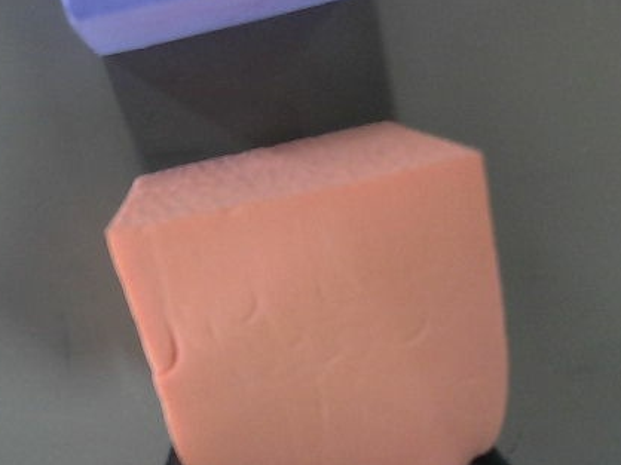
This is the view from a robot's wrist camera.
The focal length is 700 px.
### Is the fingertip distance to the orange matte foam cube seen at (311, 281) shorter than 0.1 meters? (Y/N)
Y

